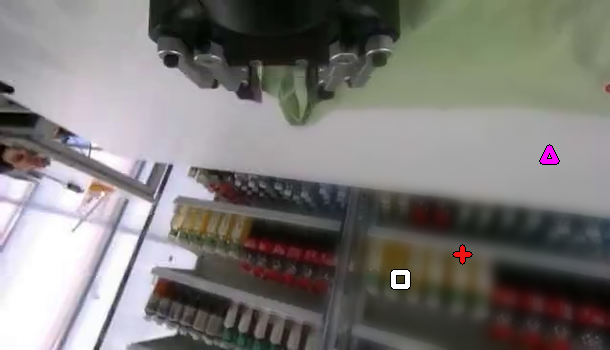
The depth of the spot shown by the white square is 1.158 meters.
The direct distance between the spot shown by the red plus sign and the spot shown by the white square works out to 0.238 meters.
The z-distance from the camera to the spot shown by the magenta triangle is 0.333 meters.
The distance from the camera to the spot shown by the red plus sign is 1.101 meters.
